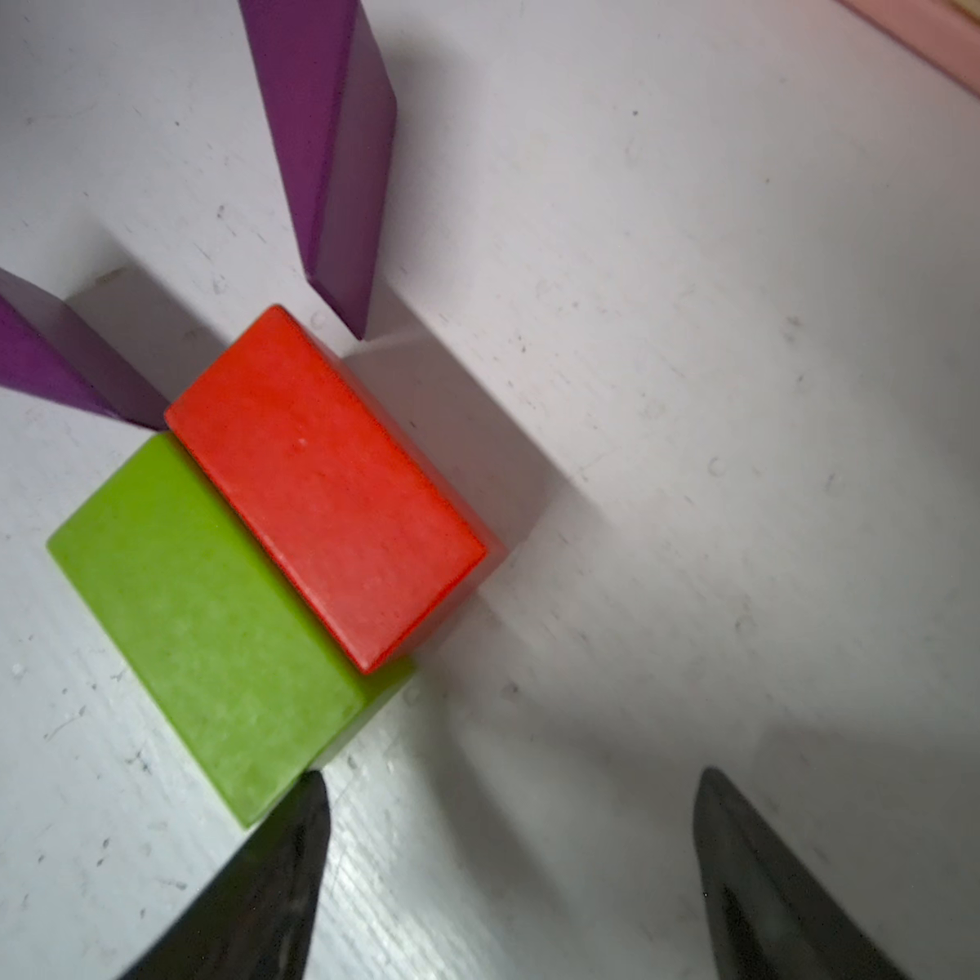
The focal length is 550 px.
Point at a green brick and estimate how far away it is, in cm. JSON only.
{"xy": [231, 651], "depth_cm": 9.3}
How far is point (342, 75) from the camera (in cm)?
10.8
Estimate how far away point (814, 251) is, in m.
0.12
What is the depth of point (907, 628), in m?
0.11
